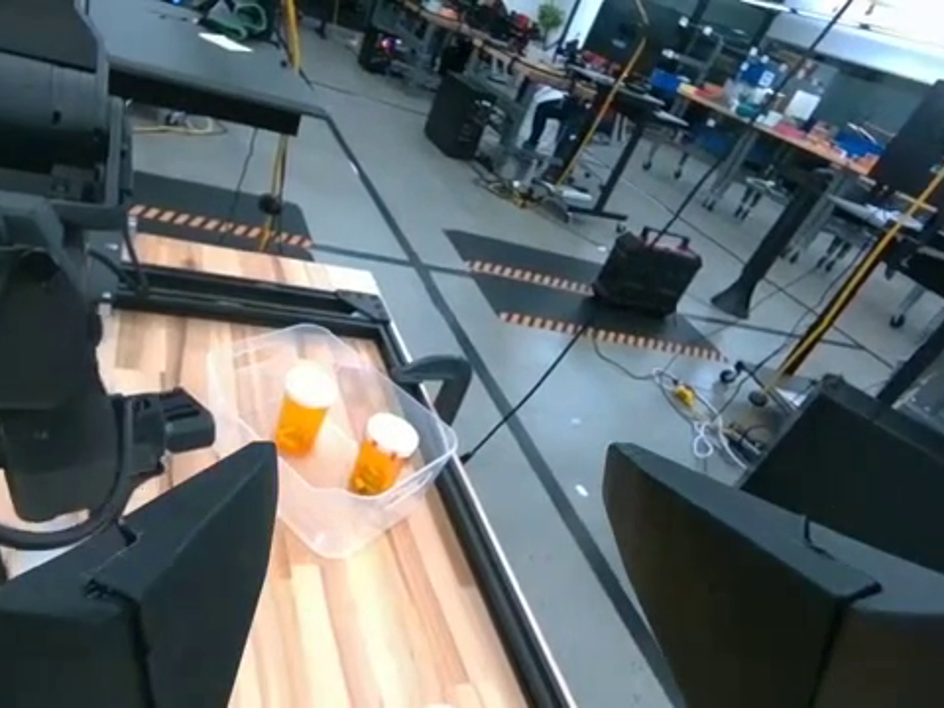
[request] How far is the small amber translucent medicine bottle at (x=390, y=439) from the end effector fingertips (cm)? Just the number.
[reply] 42.7
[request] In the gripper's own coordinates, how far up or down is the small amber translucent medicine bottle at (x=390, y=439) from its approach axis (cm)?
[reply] down by 19.6
